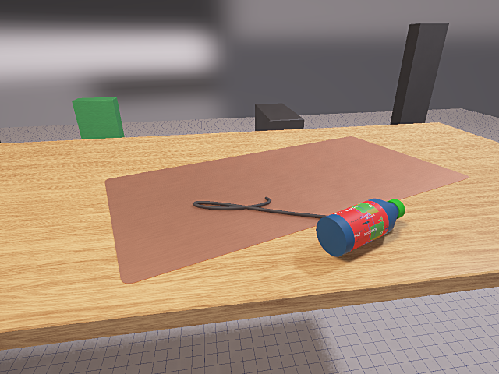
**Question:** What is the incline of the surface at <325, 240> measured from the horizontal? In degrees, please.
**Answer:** about 90°

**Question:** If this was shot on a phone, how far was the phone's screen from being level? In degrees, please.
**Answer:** about 64°

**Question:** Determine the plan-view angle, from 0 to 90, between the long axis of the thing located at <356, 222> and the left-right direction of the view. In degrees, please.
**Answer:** about 32°

